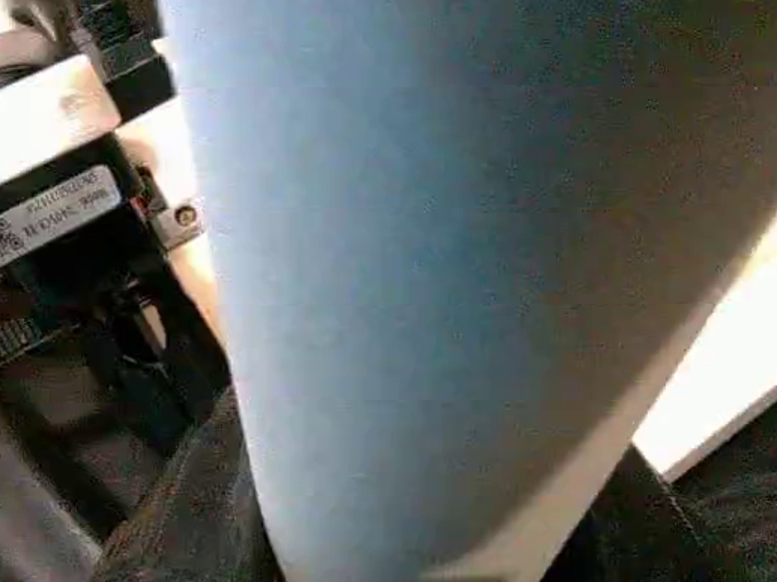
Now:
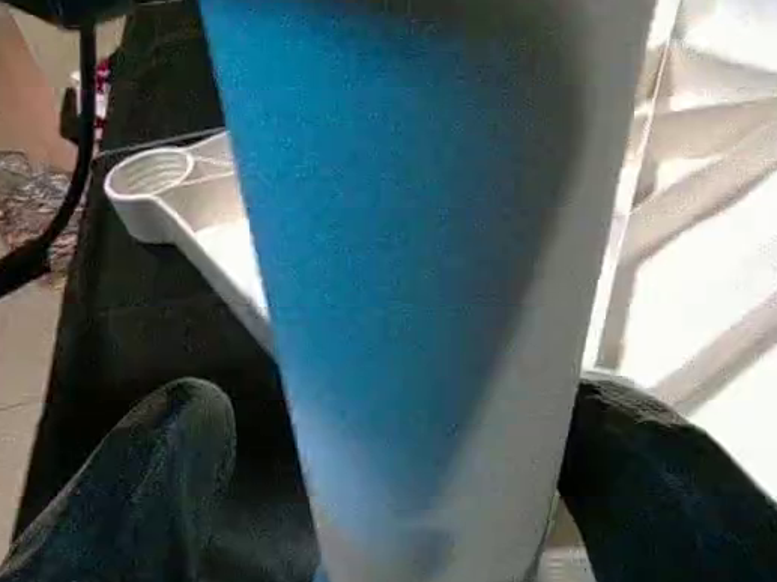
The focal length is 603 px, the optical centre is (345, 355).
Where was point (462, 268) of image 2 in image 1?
moved
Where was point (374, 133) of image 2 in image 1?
moved
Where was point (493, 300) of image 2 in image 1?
moved
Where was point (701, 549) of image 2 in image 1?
on the gripper
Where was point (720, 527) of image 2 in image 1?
on the gripper
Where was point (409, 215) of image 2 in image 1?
moved
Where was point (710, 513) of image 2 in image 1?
on the gripper
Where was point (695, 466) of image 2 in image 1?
on the gripper
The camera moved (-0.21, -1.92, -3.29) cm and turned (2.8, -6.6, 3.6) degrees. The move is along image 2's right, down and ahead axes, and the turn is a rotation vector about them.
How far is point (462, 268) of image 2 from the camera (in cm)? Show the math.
Match in image 1: it moved, so can't triangulate
Estimated depth: about 5.8 cm
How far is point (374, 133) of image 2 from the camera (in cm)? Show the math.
Match in image 1: it moved, so can't triangulate
Estimated depth: about 5.1 cm
